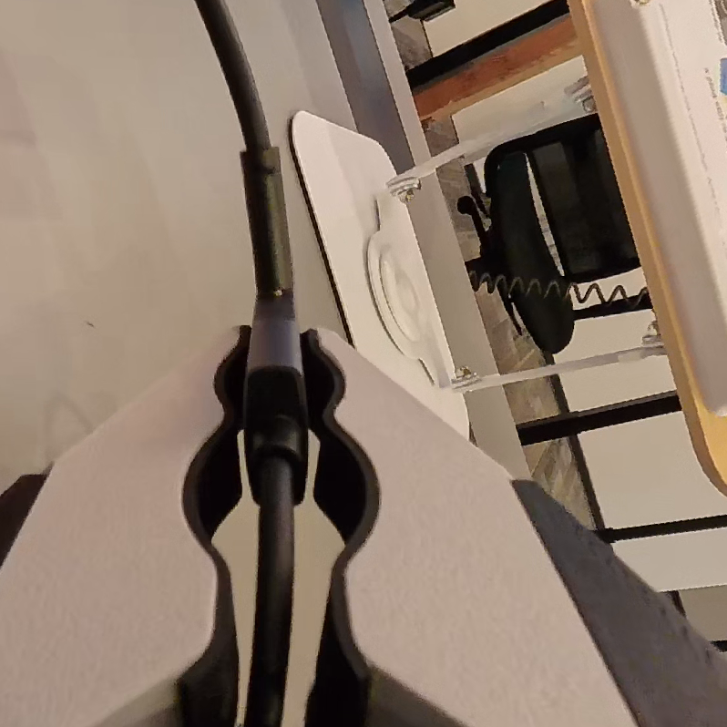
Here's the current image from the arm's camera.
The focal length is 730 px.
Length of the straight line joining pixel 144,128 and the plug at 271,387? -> 0.219 m.
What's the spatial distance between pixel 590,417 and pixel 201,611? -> 2.129 m.
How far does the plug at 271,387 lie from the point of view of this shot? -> 0.104 m.
